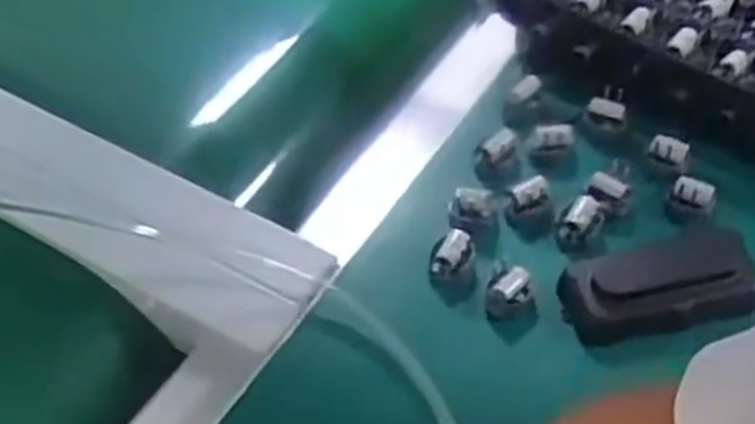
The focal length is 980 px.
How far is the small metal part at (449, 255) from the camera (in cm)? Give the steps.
Opposite edges: (451, 228), (451, 283)
Physical span ≈ 3.2 cm
Span in the image = 283 - 228 = 55 px
Distance = focal length * physical span / span in the image = 980 * 3.2 / 55 = 57.0 cm
